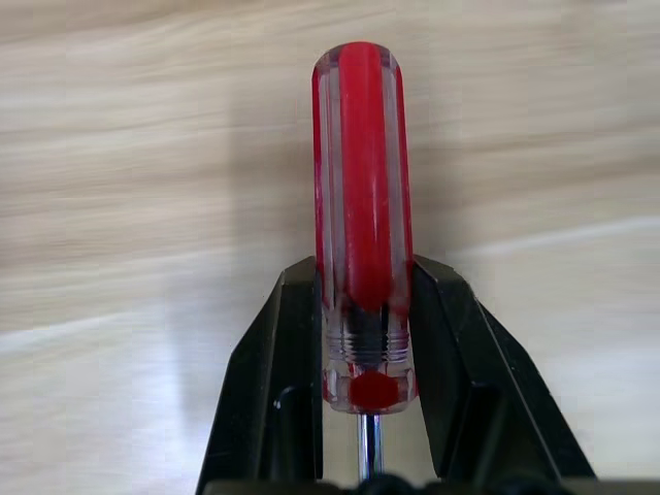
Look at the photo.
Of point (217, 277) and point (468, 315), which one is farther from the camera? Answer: point (217, 277)
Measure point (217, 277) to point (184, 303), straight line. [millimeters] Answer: approximately 12 mm
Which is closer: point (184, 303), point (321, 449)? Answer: point (321, 449)
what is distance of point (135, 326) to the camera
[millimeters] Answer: approximately 117 mm
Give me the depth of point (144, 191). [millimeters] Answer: approximately 123 mm
